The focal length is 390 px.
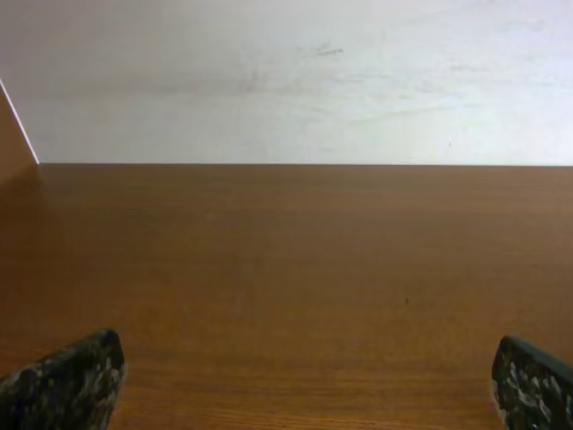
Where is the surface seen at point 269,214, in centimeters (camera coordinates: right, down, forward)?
(-2.1, -0.1, 50.6)

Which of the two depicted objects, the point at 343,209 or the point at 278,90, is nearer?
the point at 343,209

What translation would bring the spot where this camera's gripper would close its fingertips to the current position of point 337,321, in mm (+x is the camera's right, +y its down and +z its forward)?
(38, 59, 239)

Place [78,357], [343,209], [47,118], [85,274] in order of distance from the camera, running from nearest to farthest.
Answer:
[78,357]
[85,274]
[343,209]
[47,118]

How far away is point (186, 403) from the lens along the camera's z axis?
11.01 inches

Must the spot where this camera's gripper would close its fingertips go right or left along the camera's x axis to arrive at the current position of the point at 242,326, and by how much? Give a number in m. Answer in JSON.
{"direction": "left", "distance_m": 0.043}

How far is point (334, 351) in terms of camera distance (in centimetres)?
30.7

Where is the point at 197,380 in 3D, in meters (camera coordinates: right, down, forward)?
(-0.066, 0.124, 0.296)

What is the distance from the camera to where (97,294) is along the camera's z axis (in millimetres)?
392

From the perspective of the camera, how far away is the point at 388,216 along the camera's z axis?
1.568ft

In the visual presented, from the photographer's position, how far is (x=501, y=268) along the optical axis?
377mm

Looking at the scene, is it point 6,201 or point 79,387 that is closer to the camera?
point 79,387

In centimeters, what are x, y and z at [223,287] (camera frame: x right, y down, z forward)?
(-6.1, 7.1, 38.7)

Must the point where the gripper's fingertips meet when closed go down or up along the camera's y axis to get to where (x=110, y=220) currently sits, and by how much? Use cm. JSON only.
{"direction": "up", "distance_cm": 2.7}

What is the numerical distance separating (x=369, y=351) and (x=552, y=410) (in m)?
0.24

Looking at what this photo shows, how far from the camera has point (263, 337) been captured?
12.88 inches

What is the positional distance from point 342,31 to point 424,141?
20.4 cm

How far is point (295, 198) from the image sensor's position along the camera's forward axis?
53.7 centimetres

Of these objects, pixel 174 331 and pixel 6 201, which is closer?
pixel 174 331

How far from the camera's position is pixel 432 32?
20.12 inches

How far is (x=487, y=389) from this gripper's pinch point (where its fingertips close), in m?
0.24

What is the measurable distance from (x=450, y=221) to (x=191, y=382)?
336 millimetres

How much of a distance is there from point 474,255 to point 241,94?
0.40 m

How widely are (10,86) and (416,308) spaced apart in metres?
0.70

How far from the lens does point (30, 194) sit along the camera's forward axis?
0.61 m

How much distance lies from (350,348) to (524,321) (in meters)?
0.15

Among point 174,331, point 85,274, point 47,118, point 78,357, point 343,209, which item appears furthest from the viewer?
point 47,118
